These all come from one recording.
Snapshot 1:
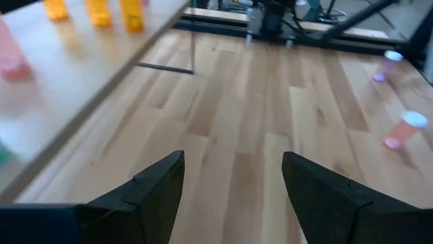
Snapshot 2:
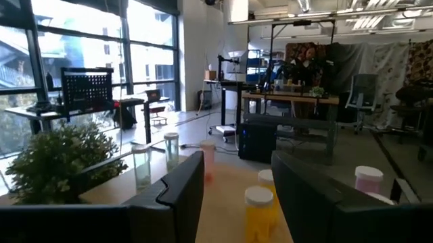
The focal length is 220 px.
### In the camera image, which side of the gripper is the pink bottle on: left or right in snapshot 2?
Right.

